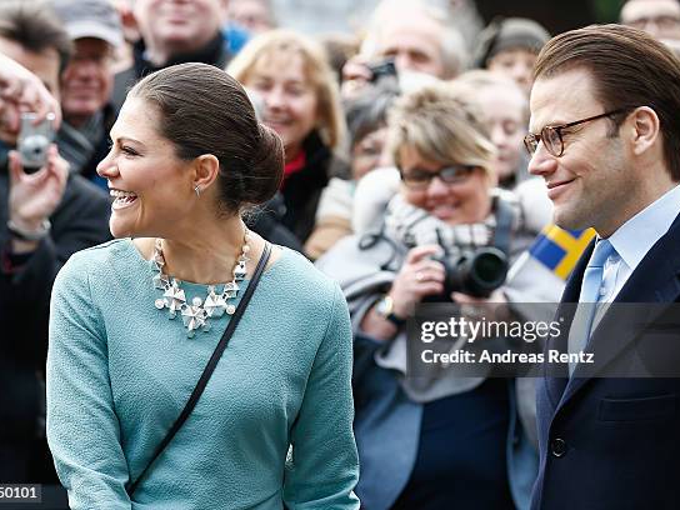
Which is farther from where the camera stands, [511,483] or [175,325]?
[511,483]

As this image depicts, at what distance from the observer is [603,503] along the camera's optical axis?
6.07 m

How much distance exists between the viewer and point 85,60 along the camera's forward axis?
36.9 ft

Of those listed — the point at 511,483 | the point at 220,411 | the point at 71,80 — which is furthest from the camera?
the point at 71,80

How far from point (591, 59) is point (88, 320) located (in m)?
1.32

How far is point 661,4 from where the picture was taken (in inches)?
542

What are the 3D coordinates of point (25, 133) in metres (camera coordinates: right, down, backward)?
(-1.08, -0.42, -9.19)

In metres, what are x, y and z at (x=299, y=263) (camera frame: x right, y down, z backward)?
(-0.10, 0.02, -6.55)

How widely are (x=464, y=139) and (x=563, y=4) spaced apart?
733 inches

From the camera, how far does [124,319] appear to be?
20.2 ft

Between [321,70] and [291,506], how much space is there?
4968 millimetres

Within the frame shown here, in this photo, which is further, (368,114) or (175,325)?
(368,114)

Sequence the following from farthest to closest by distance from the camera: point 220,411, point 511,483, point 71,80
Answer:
point 71,80 → point 511,483 → point 220,411

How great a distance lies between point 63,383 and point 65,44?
443 cm

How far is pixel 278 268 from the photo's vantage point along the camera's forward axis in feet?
21.2

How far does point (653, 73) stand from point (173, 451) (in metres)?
1.40

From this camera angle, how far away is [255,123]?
252 inches

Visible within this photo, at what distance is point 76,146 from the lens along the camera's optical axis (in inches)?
414

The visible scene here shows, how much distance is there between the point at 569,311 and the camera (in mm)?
6708

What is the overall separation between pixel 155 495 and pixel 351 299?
315cm

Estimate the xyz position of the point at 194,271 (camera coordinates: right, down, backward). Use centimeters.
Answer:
(-35, 4, -639)

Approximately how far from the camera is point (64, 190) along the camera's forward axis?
9.59 metres

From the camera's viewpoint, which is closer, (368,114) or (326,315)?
(326,315)
